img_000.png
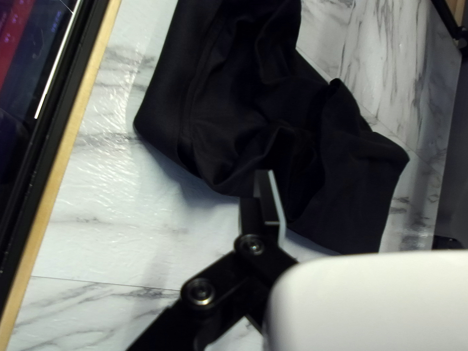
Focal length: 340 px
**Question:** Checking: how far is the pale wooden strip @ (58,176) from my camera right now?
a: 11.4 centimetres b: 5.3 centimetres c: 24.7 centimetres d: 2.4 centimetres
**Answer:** c

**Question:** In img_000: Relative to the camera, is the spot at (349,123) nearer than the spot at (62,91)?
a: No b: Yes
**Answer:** a

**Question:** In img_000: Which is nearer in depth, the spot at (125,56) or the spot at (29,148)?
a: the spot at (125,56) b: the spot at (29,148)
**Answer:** b

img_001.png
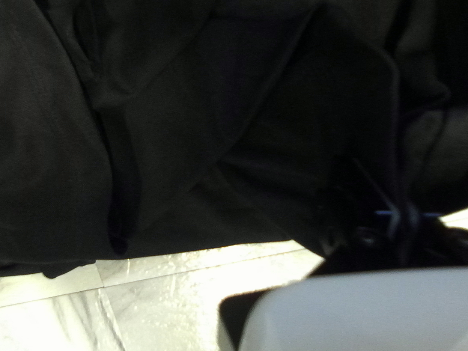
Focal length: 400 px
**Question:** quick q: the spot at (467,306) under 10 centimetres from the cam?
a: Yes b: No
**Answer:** a

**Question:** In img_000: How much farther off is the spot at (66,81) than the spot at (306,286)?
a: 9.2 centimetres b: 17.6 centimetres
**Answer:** b

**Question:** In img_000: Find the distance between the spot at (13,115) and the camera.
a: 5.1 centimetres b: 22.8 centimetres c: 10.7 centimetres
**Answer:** b

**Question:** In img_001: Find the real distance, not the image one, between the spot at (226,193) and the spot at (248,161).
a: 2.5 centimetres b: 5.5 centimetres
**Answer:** a

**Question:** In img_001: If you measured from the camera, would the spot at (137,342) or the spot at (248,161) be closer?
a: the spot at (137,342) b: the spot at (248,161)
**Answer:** b

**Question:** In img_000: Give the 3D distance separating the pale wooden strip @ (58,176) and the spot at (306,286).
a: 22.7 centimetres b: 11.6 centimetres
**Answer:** a

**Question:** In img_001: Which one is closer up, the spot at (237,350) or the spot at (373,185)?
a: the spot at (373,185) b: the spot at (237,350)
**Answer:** b

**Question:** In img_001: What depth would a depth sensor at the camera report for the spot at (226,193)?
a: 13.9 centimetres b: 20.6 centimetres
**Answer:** b

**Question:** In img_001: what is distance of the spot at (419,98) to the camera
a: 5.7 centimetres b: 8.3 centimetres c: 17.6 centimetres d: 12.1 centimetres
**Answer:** c

